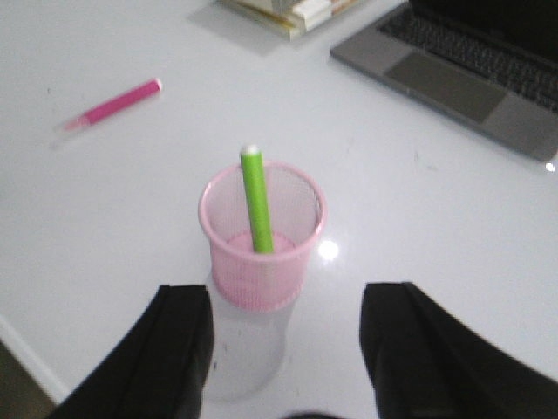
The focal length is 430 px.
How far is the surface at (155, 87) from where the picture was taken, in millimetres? 505 millimetres
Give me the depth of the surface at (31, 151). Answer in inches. 17.5 inches
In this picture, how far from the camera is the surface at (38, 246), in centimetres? 37.9 centimetres
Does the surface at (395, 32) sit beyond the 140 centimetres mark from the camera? no
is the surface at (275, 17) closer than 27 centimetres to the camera no
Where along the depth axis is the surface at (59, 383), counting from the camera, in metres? 0.314 metres
